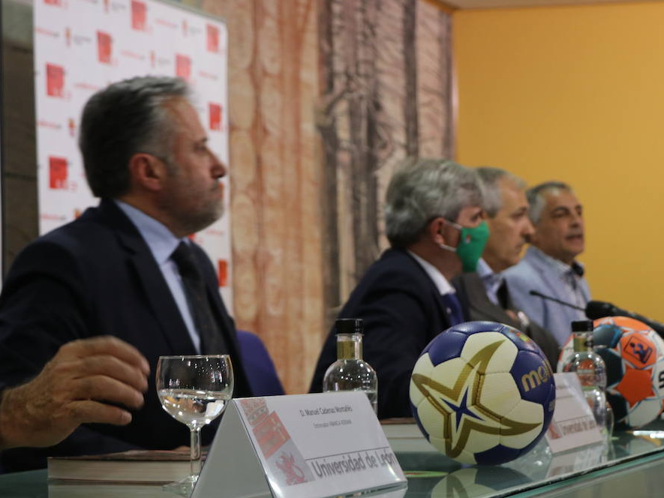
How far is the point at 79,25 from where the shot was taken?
401 cm

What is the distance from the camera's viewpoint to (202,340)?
249cm

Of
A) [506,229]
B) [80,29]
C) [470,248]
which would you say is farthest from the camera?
[506,229]

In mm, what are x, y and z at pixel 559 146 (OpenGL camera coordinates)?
(1431, 645, -7087)

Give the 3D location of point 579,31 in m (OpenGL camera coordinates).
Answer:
(1.56, 1.37, -7.10)

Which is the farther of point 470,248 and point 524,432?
point 470,248

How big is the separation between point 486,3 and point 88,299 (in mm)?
5250

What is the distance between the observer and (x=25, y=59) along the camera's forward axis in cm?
380

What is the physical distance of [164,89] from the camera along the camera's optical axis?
2.79m

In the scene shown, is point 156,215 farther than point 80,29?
No

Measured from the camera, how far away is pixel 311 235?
18.2 feet

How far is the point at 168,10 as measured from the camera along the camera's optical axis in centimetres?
445

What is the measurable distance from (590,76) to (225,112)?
310cm

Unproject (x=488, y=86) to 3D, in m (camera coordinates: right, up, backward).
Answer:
(1.00, 1.04, -7.19)

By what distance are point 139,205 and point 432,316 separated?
84 cm

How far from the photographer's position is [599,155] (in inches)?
278

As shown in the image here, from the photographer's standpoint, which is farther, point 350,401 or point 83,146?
point 83,146

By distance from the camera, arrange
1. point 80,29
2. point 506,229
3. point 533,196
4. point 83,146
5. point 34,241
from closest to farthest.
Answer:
point 34,241
point 83,146
point 80,29
point 506,229
point 533,196

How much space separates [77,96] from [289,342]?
183 cm

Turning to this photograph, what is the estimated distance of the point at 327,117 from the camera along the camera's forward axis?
5.73 metres

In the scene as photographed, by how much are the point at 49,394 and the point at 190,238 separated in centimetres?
313

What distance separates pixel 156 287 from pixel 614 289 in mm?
5066

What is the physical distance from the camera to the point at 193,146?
9.20 ft
